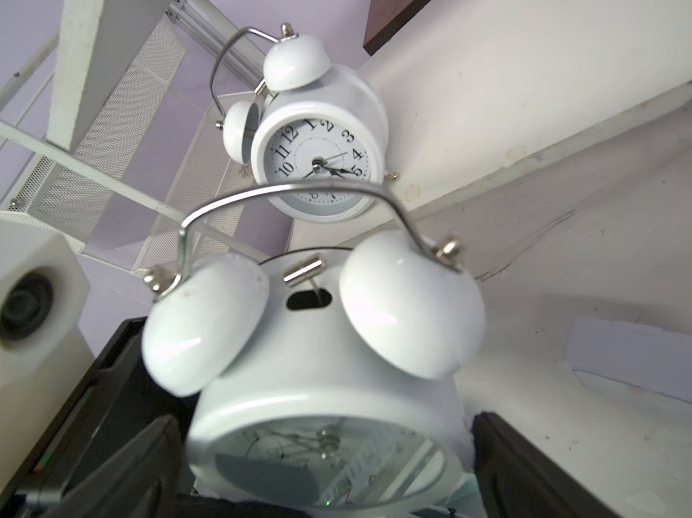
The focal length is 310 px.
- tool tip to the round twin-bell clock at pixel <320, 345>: 1.4 in
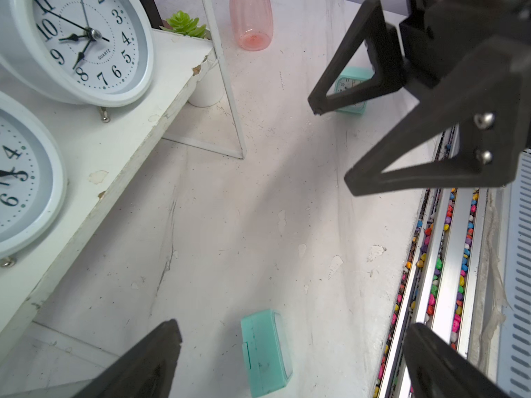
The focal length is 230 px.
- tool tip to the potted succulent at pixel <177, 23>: 16.6 in
